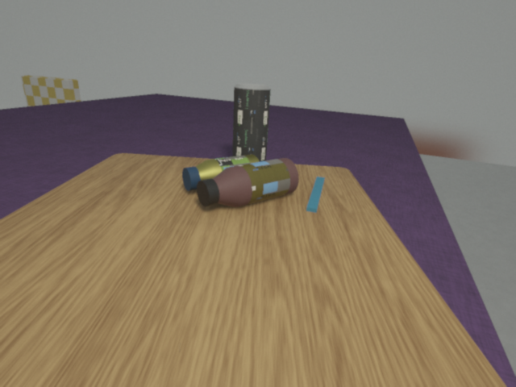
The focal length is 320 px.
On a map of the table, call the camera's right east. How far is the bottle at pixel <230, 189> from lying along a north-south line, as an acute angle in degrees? Approximately 52°.
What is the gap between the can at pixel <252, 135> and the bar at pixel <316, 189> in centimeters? Approximately 8.0 centimeters.
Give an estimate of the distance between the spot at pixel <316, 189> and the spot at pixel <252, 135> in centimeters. Approximately 12.0 centimeters.
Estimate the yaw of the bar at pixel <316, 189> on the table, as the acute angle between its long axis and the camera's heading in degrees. Approximately 14°.
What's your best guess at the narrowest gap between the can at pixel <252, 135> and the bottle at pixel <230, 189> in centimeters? Approximately 4.3 centimeters.
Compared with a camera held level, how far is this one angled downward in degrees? Approximately 22°.
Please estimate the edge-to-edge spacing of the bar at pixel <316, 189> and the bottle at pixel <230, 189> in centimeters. Approximately 2.1 centimeters.
